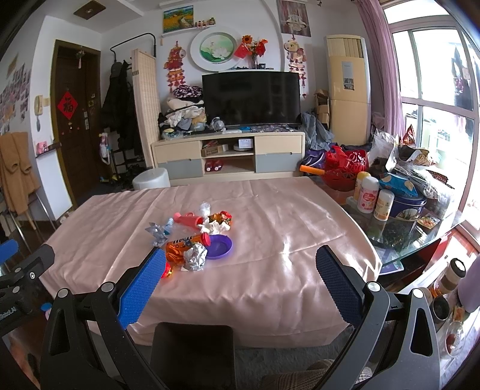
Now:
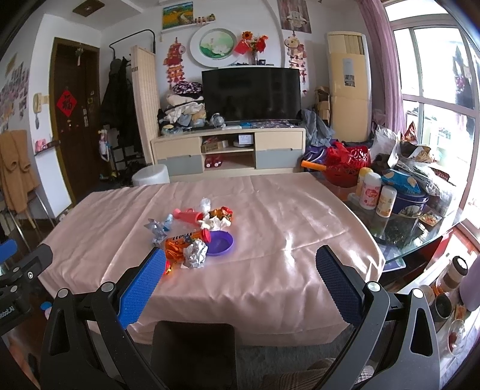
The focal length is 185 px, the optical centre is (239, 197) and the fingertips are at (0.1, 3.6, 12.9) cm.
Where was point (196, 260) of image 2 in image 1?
[196, 263]
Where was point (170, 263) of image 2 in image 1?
[171, 265]
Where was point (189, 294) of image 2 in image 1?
[188, 296]
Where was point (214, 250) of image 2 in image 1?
[213, 254]
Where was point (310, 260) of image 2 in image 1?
[307, 263]
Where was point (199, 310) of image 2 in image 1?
[198, 311]
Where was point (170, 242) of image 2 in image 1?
[170, 245]
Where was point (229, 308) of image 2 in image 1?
[227, 309]
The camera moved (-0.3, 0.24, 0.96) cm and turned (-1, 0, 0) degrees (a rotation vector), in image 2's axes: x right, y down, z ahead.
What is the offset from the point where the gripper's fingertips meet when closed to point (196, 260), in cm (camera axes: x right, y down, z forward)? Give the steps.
In image 1: (196, 263)
Lens distortion: small
Without the rotation = (196, 263) rotated by (1, 0, 0) degrees = (196, 259)
Shift in y = 259 - 260 = -1 px, too small to triangulate
Depth ≈ 31.2 cm
Right of the camera ≈ -7.8 cm
Down from the camera ≈ 11.4 cm
Offset = (right, down, depth) - fingertips = (-7.8, 11.4, 31.2) - (0.1, 3.6, 12.9) = (-7.9, 7.8, 18.3) cm
Between the fingers? no
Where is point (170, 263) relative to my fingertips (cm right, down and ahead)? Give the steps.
In image 1: (171, 265)
Lens distortion: too large to triangulate
Depth ≈ 33.7 cm
Right of the camera ≈ -13.8 cm
Down from the camera ≈ 13.2 cm
Offset = (right, down, depth) - fingertips = (-13.8, 13.2, 33.7) - (0.1, 3.6, 12.9) = (-13.9, 9.6, 20.8) cm
Between the fingers? no
